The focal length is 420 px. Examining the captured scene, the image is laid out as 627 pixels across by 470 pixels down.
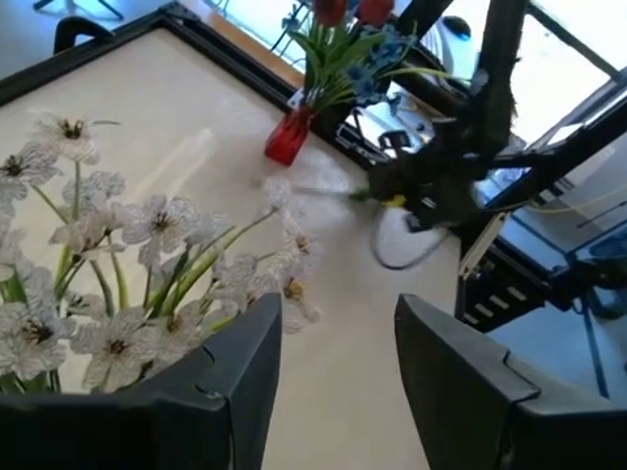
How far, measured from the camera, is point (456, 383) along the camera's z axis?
0.067 m

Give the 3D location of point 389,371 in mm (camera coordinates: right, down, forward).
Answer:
(106, 192, 599)

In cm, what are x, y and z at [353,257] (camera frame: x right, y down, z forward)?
(6.3, 3.7, 69.4)

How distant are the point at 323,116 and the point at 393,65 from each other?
227 mm

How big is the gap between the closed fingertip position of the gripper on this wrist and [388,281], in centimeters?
61.1

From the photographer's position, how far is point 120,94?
63.2cm

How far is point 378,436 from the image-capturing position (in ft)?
1.742

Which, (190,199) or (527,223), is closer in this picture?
(190,199)

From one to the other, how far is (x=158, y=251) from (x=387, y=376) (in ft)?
1.527

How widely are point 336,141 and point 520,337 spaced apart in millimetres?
2071

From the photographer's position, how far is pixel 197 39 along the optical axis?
798 mm

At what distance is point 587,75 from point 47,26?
11.255ft

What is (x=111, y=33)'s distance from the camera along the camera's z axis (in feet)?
2.191

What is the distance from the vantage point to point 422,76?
1139 mm

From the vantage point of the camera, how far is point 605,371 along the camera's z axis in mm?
2689

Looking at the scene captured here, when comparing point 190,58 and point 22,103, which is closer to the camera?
point 22,103

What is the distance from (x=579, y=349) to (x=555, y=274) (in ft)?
7.130

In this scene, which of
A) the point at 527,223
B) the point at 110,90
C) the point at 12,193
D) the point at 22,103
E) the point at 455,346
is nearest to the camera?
the point at 455,346

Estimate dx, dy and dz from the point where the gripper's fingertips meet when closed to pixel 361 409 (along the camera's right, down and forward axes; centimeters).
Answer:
(5.6, 20.2, 43.0)

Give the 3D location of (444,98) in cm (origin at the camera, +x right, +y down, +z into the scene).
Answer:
(35.2, -36.8, 116.3)

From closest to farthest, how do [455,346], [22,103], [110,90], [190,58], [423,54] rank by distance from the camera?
[455,346]
[22,103]
[110,90]
[190,58]
[423,54]

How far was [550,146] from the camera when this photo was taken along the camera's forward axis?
0.731 metres

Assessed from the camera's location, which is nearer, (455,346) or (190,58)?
(455,346)

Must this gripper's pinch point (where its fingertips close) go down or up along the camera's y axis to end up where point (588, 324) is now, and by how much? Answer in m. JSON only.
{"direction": "down", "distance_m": 0.587}

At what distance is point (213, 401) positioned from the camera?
5.5cm

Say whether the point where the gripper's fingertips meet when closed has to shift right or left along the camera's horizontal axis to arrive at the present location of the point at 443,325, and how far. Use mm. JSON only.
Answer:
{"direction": "right", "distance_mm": 22}

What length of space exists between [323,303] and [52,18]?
1927 mm
